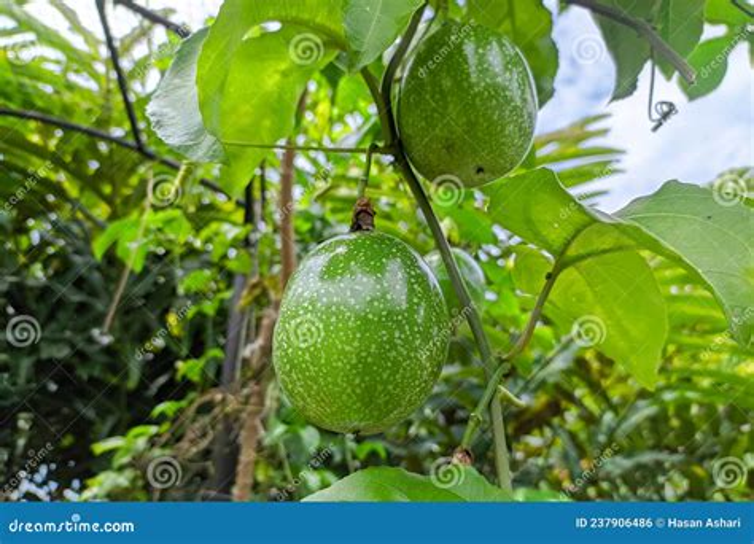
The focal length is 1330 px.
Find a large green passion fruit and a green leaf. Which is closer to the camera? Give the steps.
Large green passion fruit: at (360, 333), depth ≈ 46.5 cm
Green leaf: at (589, 271), depth ≈ 51.7 cm
Compare the depths: 46.5 < 51.7
Closer: large green passion fruit
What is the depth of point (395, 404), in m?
0.471
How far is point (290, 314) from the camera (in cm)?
48.3
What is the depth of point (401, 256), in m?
0.490
